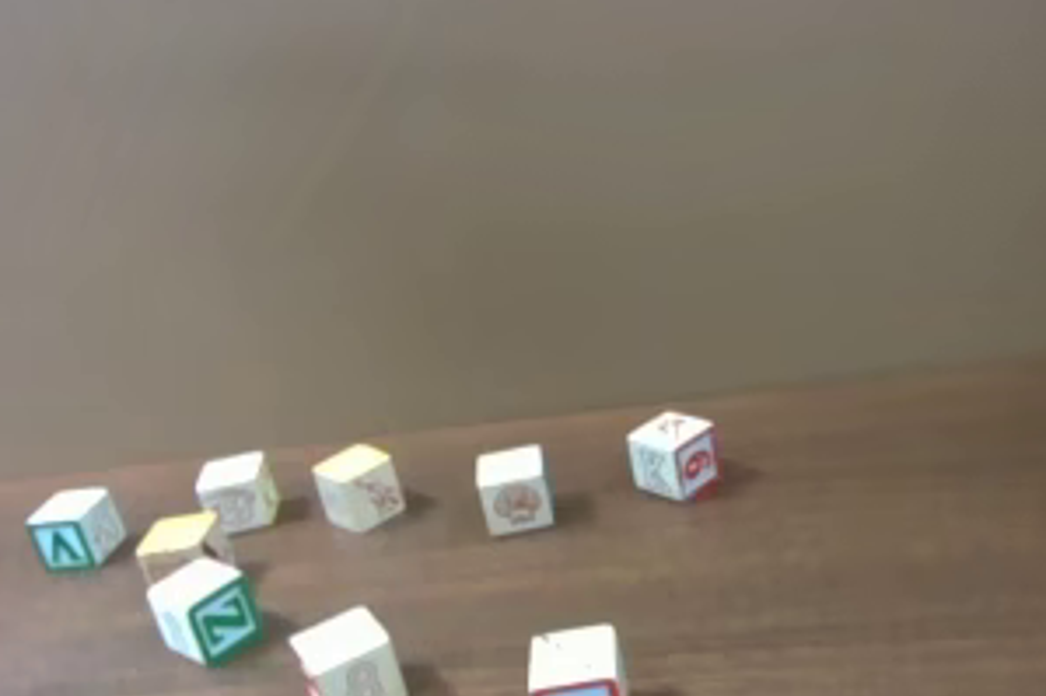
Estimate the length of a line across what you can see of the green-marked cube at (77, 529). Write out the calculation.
Physical size: about 4.1 cm
Edge pixels: (36, 550), (114, 511)
Size in pixels = sqrt((114 - 36)^2 + (550 - 511)^2) = 87 px
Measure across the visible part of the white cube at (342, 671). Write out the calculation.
Physical size: about 3.0 cm
Edge pixels: (310, 687), (389, 650)
Size in pixels = sqrt((389 - 310)^2 + (687 - 650)^2) = 87 px
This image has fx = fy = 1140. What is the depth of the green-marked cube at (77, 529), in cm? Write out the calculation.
Distance = focal length * physical size / size in pixels = 1140 * 4.1 / 87 = 53.7 cm
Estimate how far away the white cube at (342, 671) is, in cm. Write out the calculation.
Distance = focal length * physical size / size in pixels = 1140 * 3.0 / 87 = 39.3 cm
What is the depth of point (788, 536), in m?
0.490
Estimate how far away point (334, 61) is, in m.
0.573
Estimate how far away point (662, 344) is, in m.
0.630
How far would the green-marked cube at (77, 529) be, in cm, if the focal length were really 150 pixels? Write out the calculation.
Distance = focal length * physical size / size in pixels = 150 * 4.1 / 87 = 7.1 cm
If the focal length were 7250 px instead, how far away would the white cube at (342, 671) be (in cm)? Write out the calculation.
Distance = focal length * physical size / size in pixels = 7250 * 3.0 / 87 = 250.0 cm
